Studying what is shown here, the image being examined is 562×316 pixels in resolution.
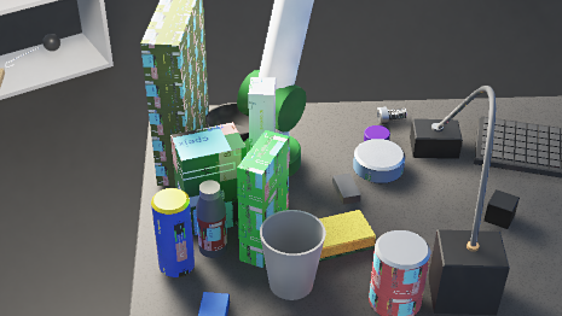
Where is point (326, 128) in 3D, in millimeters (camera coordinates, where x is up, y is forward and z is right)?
(53, 1477, 83)

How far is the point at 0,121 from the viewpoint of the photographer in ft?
9.184

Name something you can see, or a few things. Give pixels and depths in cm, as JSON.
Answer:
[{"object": "bolt", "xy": [390, 115], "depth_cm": 147.7}, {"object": "cup", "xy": [291, 238], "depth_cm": 117.1}, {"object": "can", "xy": [378, 161], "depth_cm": 134.9}, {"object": "block", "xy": [213, 310], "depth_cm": 111.1}]

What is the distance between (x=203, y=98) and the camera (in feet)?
4.627

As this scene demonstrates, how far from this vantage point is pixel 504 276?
1.086 metres

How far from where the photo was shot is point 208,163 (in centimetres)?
117.7

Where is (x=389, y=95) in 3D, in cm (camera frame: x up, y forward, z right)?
(22.3, 294.5, 39.1)

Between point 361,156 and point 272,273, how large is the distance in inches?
12.55

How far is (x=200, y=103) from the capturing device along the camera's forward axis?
1.378m

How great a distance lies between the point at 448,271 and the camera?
42.66 inches

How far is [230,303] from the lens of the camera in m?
1.148

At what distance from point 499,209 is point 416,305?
242 millimetres

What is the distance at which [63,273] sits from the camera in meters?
2.245
